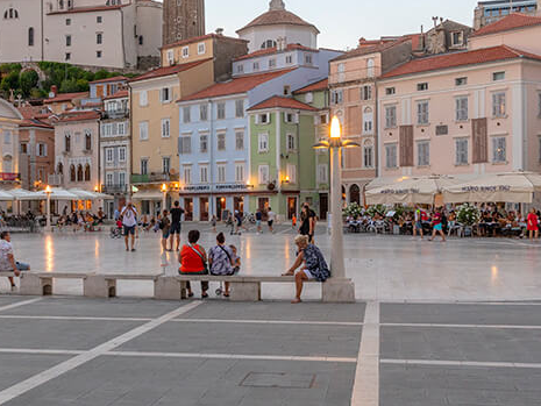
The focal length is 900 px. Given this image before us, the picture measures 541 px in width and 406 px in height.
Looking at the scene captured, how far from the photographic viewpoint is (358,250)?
30.3 meters

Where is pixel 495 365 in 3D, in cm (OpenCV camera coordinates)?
(225, 164, 940)

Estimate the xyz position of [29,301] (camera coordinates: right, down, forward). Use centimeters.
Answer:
(-413, 170, 1516)

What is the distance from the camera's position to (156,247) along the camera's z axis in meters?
33.9

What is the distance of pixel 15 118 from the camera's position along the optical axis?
76.2 meters

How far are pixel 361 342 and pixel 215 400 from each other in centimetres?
361

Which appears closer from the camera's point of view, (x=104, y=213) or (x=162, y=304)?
(x=162, y=304)

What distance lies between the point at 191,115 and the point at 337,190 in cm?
5477

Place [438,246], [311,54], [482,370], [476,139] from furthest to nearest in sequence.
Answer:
[311,54]
[476,139]
[438,246]
[482,370]

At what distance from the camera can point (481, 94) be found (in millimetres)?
52557

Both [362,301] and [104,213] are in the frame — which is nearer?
[362,301]

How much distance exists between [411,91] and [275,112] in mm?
10890

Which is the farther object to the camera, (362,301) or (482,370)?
(362,301)

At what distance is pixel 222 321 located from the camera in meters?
12.8

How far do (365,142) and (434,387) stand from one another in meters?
51.7

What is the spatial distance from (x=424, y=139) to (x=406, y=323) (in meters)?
44.3

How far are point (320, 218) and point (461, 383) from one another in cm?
5770

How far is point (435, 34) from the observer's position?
6759cm

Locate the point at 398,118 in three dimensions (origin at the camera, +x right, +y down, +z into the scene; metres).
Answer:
(7.98, -5.36, 57.37)

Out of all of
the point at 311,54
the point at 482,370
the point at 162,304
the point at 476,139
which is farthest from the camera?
the point at 311,54

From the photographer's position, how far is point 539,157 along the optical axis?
51596 mm

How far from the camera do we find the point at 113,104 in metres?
76.5

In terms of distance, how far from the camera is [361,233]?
153 ft
